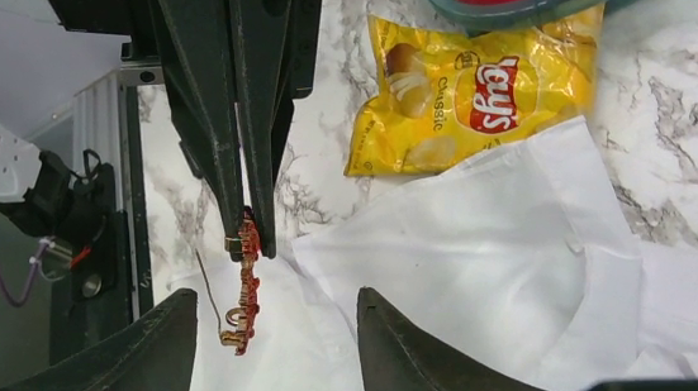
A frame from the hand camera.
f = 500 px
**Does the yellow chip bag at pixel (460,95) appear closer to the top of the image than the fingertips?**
yes

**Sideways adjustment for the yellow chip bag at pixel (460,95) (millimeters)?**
right: 163 mm

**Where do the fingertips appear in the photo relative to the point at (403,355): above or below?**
above

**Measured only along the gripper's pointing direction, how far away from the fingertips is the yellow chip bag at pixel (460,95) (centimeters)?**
31.9 cm

